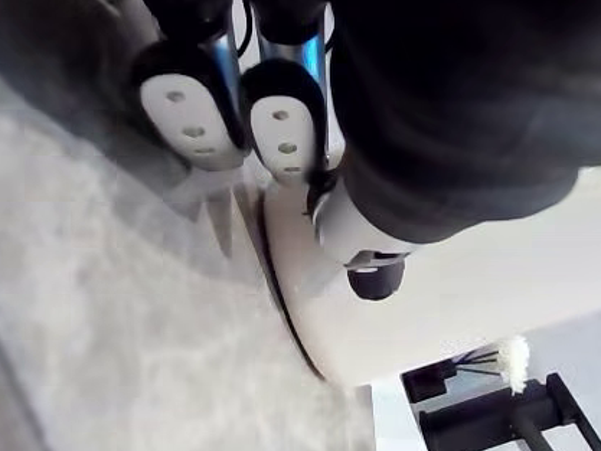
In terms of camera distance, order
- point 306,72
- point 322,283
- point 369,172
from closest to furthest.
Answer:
point 369,172, point 306,72, point 322,283

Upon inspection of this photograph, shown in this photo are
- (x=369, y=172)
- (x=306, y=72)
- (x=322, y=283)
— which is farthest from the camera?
(x=322, y=283)

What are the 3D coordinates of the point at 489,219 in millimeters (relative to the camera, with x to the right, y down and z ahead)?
(29, -1, 65)

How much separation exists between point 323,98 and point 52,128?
0.051 metres

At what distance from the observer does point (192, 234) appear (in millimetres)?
101

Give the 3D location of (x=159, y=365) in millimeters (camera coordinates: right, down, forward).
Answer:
(-23, 23, 78)

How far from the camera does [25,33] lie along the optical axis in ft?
0.243

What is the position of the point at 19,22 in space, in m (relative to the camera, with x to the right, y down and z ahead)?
(-0.044, -0.033, 0.074)

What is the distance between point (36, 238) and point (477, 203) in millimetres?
60

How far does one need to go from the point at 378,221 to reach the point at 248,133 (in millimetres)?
43

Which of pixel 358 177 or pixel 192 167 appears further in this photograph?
pixel 192 167

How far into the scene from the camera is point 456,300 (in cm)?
12.9

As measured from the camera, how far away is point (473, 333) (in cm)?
13.5

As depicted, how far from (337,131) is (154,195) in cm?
6.4

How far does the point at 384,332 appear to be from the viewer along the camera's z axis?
5.38 inches

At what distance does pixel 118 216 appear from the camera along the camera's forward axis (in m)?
0.080

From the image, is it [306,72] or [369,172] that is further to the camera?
[306,72]

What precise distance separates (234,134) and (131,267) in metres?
0.042

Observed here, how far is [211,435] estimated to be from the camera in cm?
8.5

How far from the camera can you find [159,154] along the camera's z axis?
0.331 feet

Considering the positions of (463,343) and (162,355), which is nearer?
(162,355)

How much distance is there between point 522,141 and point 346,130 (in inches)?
1.03

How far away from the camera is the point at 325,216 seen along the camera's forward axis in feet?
0.369
